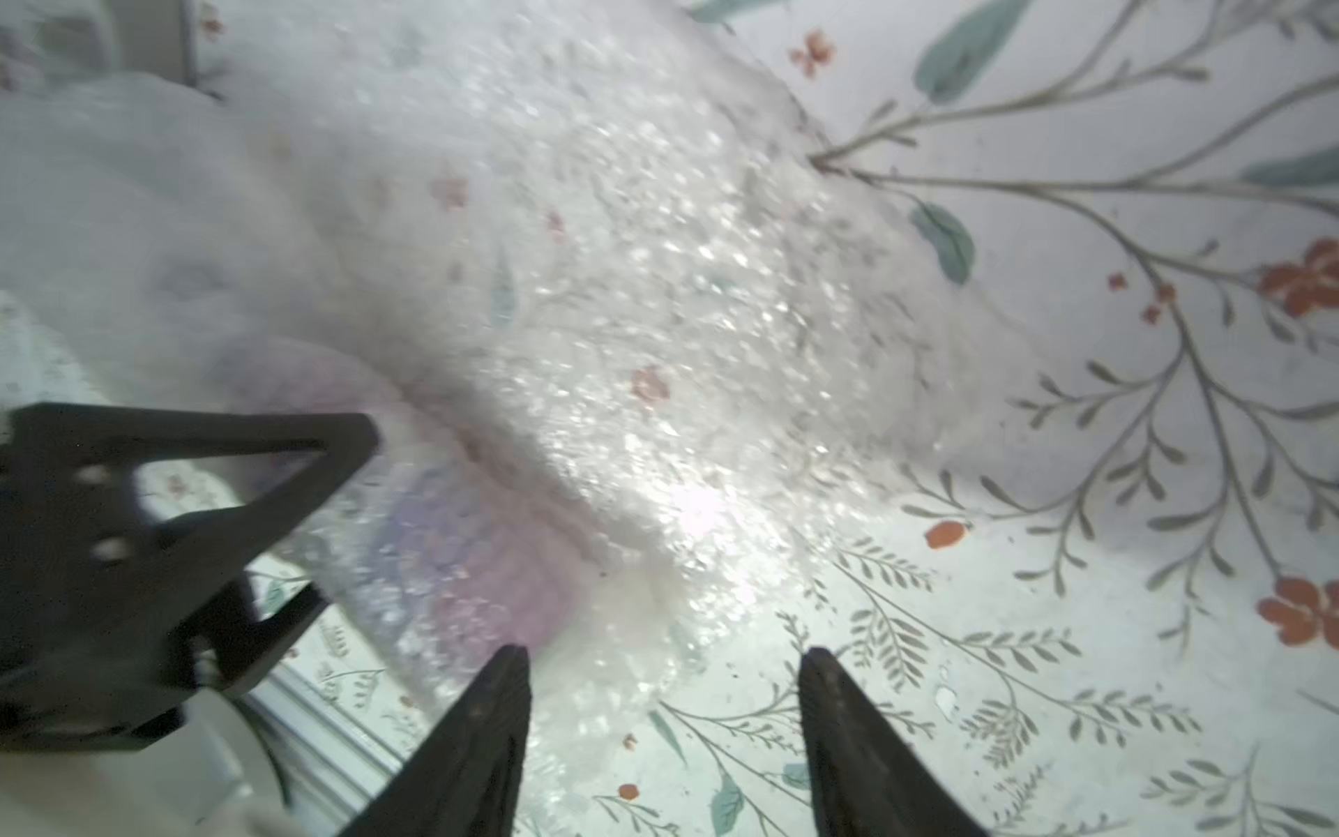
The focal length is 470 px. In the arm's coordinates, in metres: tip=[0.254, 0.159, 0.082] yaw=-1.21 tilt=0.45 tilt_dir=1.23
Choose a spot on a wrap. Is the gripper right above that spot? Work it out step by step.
Wrap: at (653, 290)
Going straight down, the gripper lands at: (740, 528)
Gap right in the image ≈ -0.031 m
Gap up in the image ≈ 0.076 m
Image right, in the arm's axes = (cos(yaw), sin(yaw)) = (cos(-1.21), sin(-1.21)) = (0.353, -0.936)
Image up, in the arm's axes = (-sin(yaw), cos(yaw)) = (0.936, 0.353)
Move = gap right × image right + gap up × image up = -0.031 × (0.353, -0.936) + 0.076 × (0.936, 0.353) = (0.060, 0.056) m
New position = tip + move = (0.254, 0.159) + (0.060, 0.056) = (0.314, 0.215) m
Length of the move = √(0.060² + 0.056²) = 0.082 m
Lined up (within 0.02 m)? 0.082 ≥ 0.02, so no
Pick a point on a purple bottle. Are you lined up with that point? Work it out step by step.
Purple bottle: at (470, 564)
Going straight down, the gripper lands at: (740, 528)
Gap right in the image ≈ -0.078 m
Gap up in the image ≈ -0.006 m
Image right, in the arm's axes = (cos(yaw), sin(yaw)) = (cos(-1.21), sin(-1.21)) = (0.353, -0.936)
Image up, in the arm's axes = (-sin(yaw), cos(yaw)) = (0.936, 0.353)
Move = gap right × image right + gap up × image up = -0.078 × (0.353, -0.936) + (-0.006) × (0.936, 0.353) = (-0.033, 0.071) m
New position = tip + move = (0.254, 0.159) + (-0.033, 0.071) = (0.221, 0.230) m
Length of the move = √((-0.033)² + 0.071²) = 0.078 m
Lined up (within 0.02 m)? 0.078 ≥ 0.02, so no
